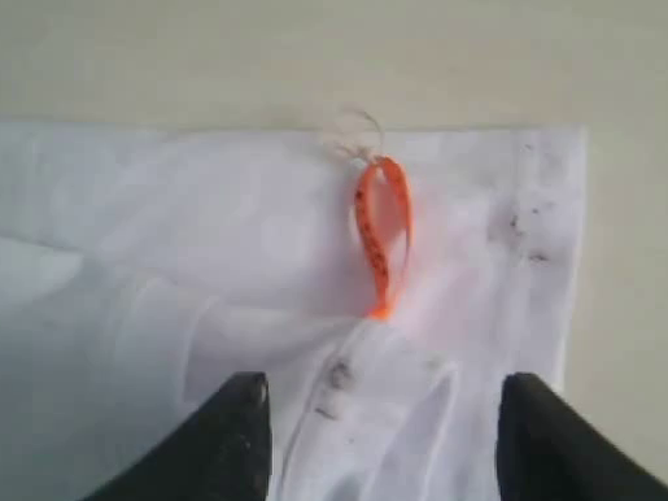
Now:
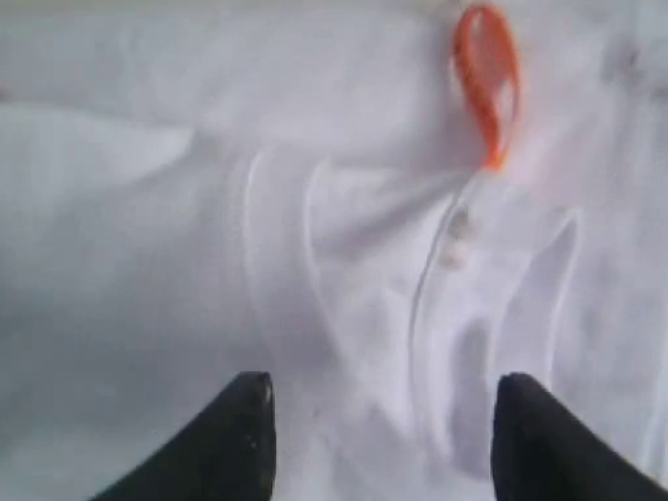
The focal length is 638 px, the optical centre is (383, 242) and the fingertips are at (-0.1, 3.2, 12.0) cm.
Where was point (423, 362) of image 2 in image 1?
out of view
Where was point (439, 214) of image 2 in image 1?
[320, 361]
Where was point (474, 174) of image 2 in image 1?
[359, 323]
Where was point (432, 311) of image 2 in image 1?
[305, 463]
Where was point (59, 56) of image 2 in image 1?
out of view
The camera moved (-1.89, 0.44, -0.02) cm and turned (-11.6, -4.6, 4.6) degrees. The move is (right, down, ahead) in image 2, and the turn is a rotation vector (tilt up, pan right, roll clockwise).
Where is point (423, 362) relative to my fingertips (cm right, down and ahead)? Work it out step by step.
Match in image 1: out of view, so can't triangulate
Depth by eye ≈ 19.7 cm
Right of the camera = (x − centre x) × depth ÷ focal length = (423 − 383) × 19.7 ÷ 638 = 1.2 cm
Down from the camera = (y − centre y) × depth ÷ focal length = (362 − 242) × 19.7 ÷ 638 = 3.7 cm
Offset = (right, down, depth) − fingertips = (1.2, 3.7, 19.7) − (-0.1, 3.2, 12.0) = (1.3, 0.5, 7.7) cm
Would closing now pinch that exact spot? no
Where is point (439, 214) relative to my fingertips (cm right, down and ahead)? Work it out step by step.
Match in image 1: (320, 361)
Lens distortion: small
Corrected for the turn = (320, 361) rotated by (11.6, 4.6, -4.6) degrees = (377, 233)
Parallax in x = 377 − 439 = -62 px
Pixels from centre = 377 − 383 = -6 px
Depth = (focal length × move right − pixels from centre × move ahead) ÷ parallax = (638 × (-1.89) − (-6) × (-0.02)) ÷ (-62) = (-1205.82 − 0.12) ÷ (-62) = -1205.94 ÷ (-62) = 19.5 cm
Right of the camera = (x − centre x) × depth ÷ focal length = (439 − 383) × 19.5 ÷ 638 = 1.7 cm
Down from the camera = (y − centre y) × depth ÷ focal length = (214 − 242) × 19.5 ÷ 638 = -0.9 cm
Offset = (right, down, depth) − fingertips = (1.7, -0.9, 19.5) − (-0.1, 3.2, 12.0) = (1.8, -4.1, 7.5) cm
Would closing now pinch that exact spot? no
